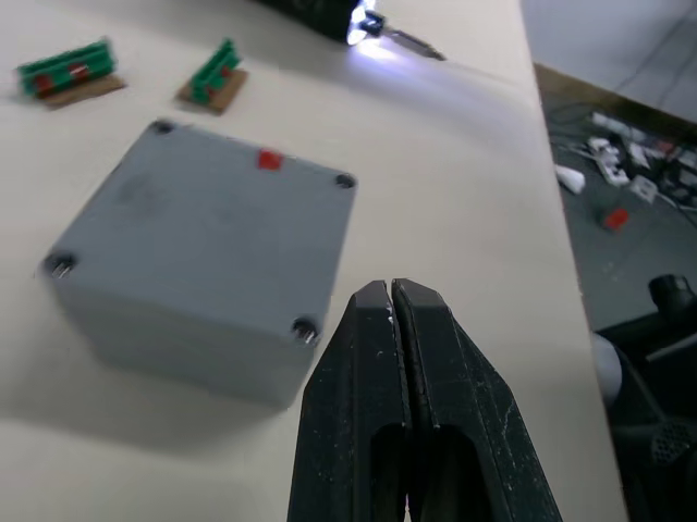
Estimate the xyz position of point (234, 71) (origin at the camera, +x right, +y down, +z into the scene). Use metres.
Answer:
(-0.065, -0.108, 0.243)

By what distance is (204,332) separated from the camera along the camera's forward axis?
11.1 centimetres

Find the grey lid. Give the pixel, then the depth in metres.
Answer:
(219, 207), 0.126 metres

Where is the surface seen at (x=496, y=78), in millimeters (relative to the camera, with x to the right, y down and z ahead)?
(111, -137, 322)

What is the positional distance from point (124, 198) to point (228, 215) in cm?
2.9

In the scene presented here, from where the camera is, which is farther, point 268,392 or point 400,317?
point 268,392

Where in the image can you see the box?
(185,338)

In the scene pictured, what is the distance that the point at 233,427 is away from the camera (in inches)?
5.38

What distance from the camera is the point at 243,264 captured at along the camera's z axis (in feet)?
0.381

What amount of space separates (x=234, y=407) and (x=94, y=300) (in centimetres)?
5.8

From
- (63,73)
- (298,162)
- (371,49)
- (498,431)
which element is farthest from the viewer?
(371,49)

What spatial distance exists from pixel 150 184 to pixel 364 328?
87 mm

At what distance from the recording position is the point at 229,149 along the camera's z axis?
0.465ft

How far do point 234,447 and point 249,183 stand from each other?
8.3cm

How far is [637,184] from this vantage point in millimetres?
1181

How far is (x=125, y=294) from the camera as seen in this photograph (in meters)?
0.103

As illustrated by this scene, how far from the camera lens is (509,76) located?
329 mm

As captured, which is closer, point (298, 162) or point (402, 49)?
point (298, 162)

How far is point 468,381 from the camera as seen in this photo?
0.206ft
